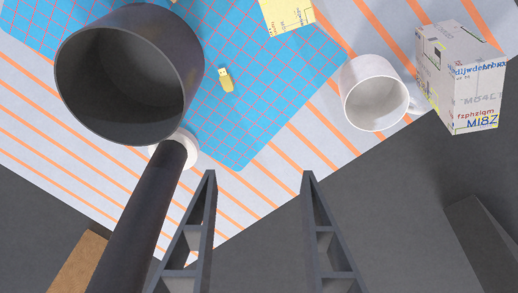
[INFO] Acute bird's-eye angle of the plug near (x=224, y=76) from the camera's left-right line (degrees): 72
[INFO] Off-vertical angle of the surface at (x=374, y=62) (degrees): 1
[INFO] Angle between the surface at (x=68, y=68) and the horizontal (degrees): 90
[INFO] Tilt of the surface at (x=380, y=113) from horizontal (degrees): 90
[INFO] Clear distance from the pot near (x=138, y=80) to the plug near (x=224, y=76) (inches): 0.8
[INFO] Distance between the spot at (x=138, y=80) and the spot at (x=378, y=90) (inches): 14.9
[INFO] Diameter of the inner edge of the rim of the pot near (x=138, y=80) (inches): 6.3
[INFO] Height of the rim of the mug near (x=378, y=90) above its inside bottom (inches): 2.9
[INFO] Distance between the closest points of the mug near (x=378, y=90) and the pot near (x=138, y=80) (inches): 8.1
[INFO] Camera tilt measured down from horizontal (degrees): 55
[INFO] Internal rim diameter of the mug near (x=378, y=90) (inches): 3.2
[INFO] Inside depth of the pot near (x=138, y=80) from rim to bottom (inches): 4.4
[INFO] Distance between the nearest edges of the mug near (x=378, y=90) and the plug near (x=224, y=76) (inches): 6.4
